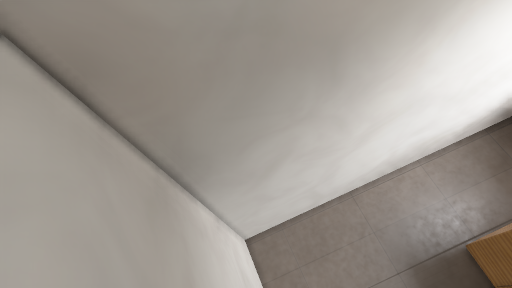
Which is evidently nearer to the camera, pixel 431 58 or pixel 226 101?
pixel 226 101

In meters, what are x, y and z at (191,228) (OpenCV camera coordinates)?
(-0.234, 0.306, 1.138)

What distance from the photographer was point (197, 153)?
110.2 cm

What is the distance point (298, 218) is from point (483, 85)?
1467mm

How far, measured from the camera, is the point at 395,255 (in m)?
2.215

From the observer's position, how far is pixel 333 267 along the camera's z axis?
7.366 feet

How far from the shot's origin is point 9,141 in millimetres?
440

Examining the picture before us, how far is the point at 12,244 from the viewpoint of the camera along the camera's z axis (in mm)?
370

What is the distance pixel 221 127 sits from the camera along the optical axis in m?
1.027

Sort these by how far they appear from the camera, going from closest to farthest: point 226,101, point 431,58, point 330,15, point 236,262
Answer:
point 330,15
point 226,101
point 431,58
point 236,262

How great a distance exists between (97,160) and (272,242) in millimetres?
1919

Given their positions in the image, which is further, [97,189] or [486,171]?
[486,171]

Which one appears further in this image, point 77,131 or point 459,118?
point 459,118

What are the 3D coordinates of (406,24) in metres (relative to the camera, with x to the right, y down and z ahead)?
(0.460, -0.365, 0.960)

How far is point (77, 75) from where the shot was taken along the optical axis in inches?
25.87

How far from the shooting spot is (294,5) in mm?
730

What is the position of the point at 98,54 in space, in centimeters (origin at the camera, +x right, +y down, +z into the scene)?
(-31.9, -18.1, 63.6)

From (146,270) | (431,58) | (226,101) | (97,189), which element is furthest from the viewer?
(431,58)

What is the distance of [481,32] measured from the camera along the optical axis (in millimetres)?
1186

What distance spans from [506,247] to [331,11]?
1799 millimetres

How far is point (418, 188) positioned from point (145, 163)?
2144 millimetres

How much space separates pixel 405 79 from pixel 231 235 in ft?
4.252

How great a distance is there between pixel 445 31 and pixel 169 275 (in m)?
1.160
